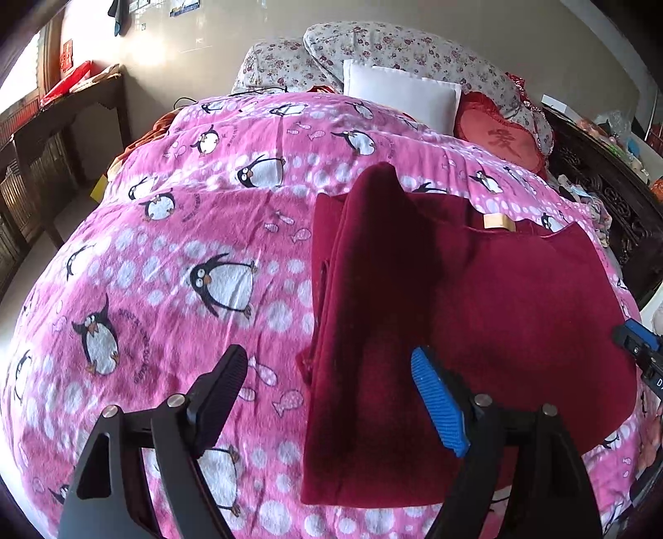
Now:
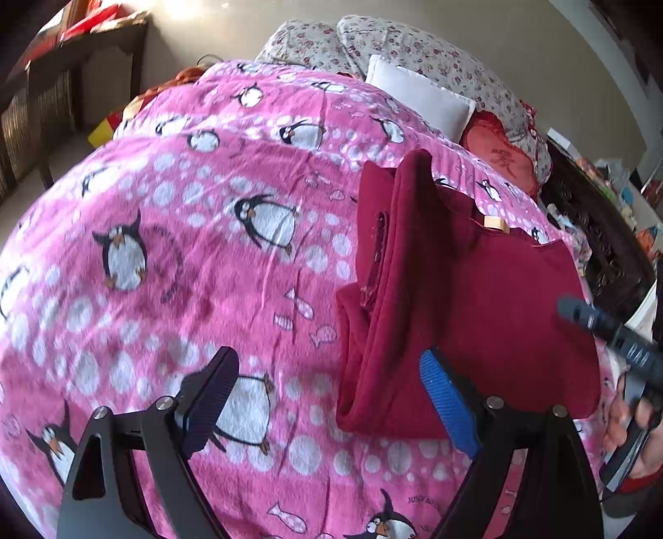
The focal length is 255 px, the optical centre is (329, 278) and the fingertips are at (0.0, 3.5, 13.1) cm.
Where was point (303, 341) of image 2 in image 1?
[265, 411]
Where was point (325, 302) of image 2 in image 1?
[290, 364]
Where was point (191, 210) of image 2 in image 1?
[151, 288]
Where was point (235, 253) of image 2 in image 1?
[193, 326]
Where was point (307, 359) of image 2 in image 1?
[270, 429]
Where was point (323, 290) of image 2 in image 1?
[287, 351]
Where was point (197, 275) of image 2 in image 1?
[162, 353]
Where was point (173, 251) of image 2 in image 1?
[139, 332]
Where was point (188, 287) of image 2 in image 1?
[156, 365]
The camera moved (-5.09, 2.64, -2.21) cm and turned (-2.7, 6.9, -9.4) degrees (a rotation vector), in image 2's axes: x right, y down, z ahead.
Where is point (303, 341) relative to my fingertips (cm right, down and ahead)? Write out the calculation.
In image 1: (265, 411)
Lens distortion: too large to triangulate
Estimated depth ≈ 15.7 cm
Right of the camera ≈ -1.7 cm
Down from the camera ≈ 4.0 cm
From the fingertips = (right, down, depth) − fingertips = (-1.7, 4.0, 15.7) − (0.0, 3.5, 13.1) = (-1.7, 0.5, 2.6) cm
If I closed now, would that point be between the fingertips? no
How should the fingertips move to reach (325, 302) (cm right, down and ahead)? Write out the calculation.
In image 1: (290, 364)
Lens distortion: small
Without the rotation = (290, 364) rotated by (2.7, -6.9, 9.4) degrees = (246, 343)
Shift in x = 246 − 325 = -79 px
Pixels from centre = 246 − 329 = -83 px
Depth = (focal length × move right − pixels from centre × move ahead) ÷ shift = (255 × (-5.09) − (-83) × (-2.21)) ÷ (-79) = (-1297.95 − 183.43) ÷ (-79) = -1481.38 ÷ (-79) = 18.8 cm
Right of the camera = (x − centre x) × depth ÷ focal length = (325 − 329) × 18.8 ÷ 255 = -0.3 cm
Down from the camera = (y − centre y) × depth ÷ focal length = (302 − 278) × 18.8 ÷ 255 = 1.8 cm
From the fingertips = (right, down, depth) − fingertips = (-0.3, 1.8, 18.8) − (0.0, 3.5, 13.1) = (-0.3, -1.7, 5.7) cm
If I closed now, would that point be between the fingertips? no
